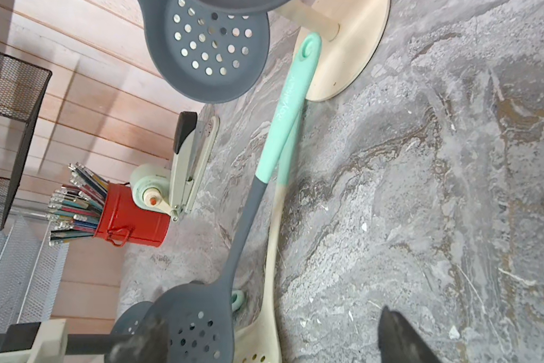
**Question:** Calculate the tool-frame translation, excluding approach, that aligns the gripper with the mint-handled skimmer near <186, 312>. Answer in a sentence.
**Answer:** The gripper should go 84 mm left and 192 mm down.

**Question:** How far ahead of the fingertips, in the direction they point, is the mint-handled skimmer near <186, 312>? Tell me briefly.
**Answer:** 155 mm.

